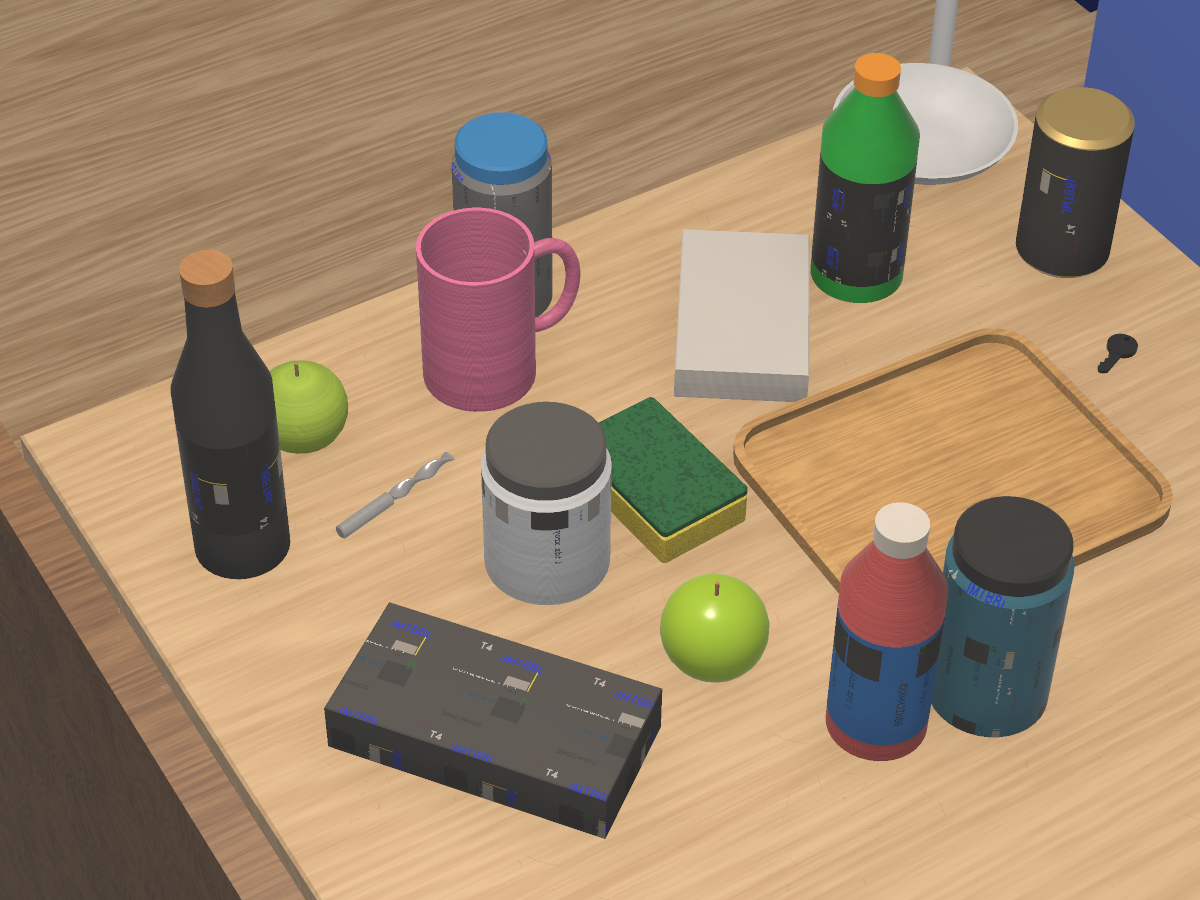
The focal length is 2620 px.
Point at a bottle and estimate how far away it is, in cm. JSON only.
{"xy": [887, 639], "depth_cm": 144.9}
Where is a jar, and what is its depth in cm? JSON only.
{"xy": [546, 503], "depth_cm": 154.2}
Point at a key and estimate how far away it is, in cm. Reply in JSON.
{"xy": [1118, 351], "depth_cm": 176.7}
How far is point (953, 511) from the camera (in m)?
1.663
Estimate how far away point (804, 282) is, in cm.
178.0
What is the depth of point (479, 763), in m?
1.482
